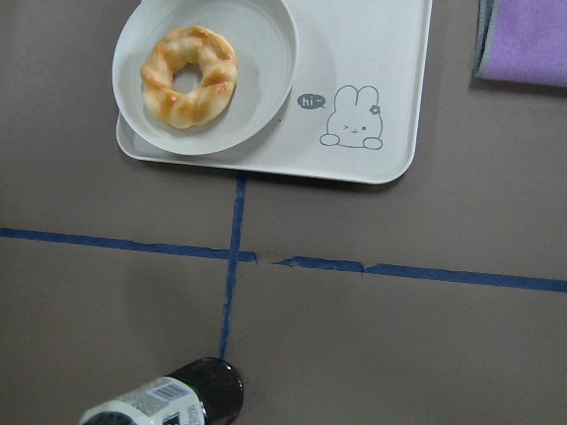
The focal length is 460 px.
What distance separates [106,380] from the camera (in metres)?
0.460

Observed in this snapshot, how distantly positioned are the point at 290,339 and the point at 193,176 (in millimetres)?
192

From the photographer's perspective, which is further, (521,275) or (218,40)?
(218,40)

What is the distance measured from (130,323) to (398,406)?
0.271 metres

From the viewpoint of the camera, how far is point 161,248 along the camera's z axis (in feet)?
1.539

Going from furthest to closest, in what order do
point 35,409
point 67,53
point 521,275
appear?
point 67,53 → point 35,409 → point 521,275

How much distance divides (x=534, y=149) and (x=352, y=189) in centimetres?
16.4

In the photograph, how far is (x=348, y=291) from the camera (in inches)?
16.73

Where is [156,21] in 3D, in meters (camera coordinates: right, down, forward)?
(-0.138, -0.208, 0.493)

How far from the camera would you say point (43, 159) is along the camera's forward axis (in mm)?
515

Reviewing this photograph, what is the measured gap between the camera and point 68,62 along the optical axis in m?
0.528

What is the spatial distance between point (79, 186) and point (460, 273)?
403mm

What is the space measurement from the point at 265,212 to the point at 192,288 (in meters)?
0.106

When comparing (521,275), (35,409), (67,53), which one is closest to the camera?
(521,275)

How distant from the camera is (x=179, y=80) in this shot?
1.580ft

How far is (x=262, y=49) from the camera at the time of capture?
47.2cm

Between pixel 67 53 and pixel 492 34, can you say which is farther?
pixel 67 53

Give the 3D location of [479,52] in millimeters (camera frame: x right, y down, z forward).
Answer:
(184, -150, 432)

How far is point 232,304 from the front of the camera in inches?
17.53

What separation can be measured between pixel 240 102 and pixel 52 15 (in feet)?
0.901

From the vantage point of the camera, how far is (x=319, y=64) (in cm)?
46.3

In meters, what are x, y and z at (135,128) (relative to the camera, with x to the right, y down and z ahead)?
(-0.151, -0.085, 0.462)
